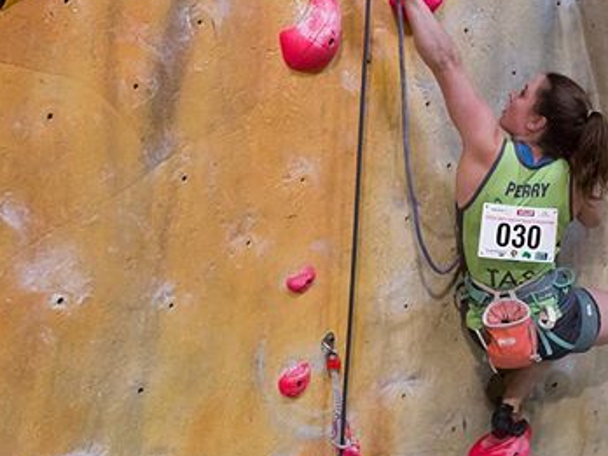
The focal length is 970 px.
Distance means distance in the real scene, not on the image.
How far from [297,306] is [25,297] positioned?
57 centimetres

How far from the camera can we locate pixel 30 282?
5.39 feet

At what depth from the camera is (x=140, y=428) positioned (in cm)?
184

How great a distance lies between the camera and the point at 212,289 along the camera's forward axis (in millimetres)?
1854

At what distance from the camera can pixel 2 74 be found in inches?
60.1

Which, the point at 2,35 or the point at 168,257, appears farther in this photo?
the point at 168,257

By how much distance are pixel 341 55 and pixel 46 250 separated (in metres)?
0.68

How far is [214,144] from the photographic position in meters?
1.78

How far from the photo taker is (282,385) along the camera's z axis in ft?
6.55

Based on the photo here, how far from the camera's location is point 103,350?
1.75 m

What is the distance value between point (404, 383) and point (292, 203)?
0.56 metres

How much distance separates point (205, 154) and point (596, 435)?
142 centimetres

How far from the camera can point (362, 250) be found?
205 centimetres

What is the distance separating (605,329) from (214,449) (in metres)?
0.94

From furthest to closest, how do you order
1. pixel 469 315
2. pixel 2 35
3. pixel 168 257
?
pixel 469 315
pixel 168 257
pixel 2 35

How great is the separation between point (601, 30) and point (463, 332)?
80 centimetres

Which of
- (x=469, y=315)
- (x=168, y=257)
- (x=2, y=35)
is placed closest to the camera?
(x=2, y=35)

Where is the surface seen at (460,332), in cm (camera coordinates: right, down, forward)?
(37, 25, 228)

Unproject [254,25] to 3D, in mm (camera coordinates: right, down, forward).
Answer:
(-91, -372, 1775)

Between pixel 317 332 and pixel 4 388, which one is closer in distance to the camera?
pixel 4 388

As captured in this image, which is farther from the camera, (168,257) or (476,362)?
(476,362)

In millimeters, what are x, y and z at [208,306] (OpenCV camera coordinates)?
(-181, 150, 1858)

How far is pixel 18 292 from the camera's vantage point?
1635mm
